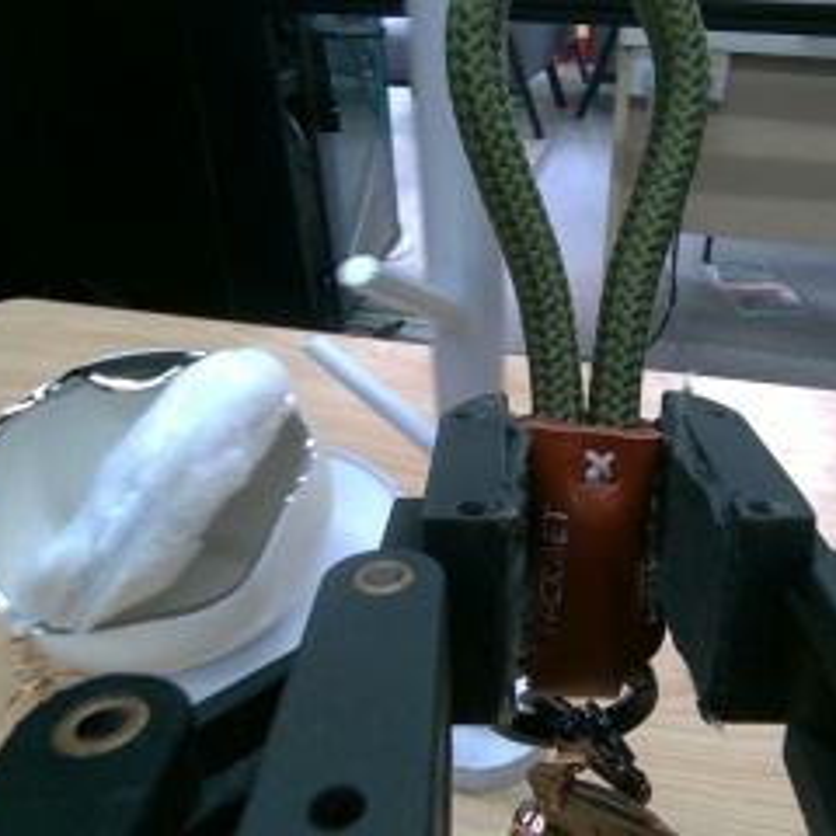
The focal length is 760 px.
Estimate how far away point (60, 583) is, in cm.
22.9
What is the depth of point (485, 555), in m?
0.07
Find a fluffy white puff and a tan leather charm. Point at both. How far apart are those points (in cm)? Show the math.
Fluffy white puff: pixel (186, 458), depth ~ 23.9 cm
Tan leather charm: pixel (593, 625), depth ~ 9.3 cm
Difference in the image plane ~ 11.6 cm
Depth difference = 23.9 - 9.3 = 14.6 cm
Straight-line distance = sqrt(difference in the image plane**2 + depth difference**2) = sqrt(11.6**2 + 14.6**2) = 18.6 cm
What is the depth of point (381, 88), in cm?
192.1
